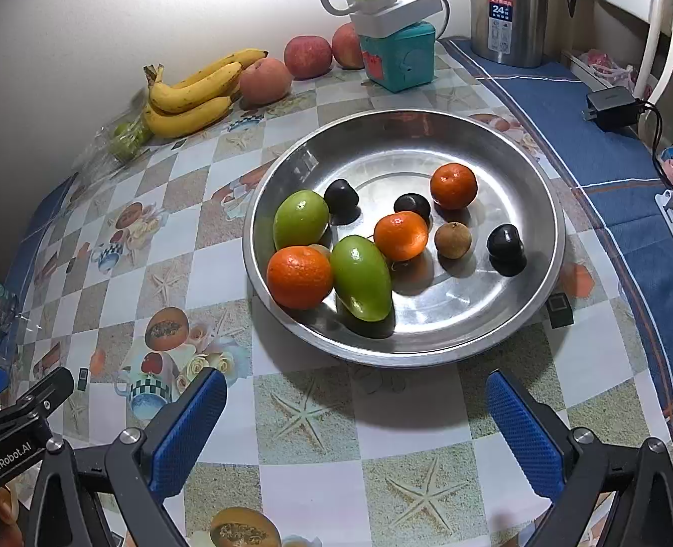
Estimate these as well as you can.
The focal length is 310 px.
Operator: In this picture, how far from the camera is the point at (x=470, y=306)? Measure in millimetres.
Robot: I'd say 187 mm.
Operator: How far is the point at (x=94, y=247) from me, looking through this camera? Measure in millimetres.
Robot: Estimated at 325 mm.
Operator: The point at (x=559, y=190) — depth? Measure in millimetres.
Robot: Estimated at 212 mm.
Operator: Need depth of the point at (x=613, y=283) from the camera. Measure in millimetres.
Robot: Approximately 164 mm.
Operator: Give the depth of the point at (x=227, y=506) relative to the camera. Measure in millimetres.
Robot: 152 mm from the camera.
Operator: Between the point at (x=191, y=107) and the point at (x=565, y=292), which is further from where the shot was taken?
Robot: The point at (x=191, y=107).
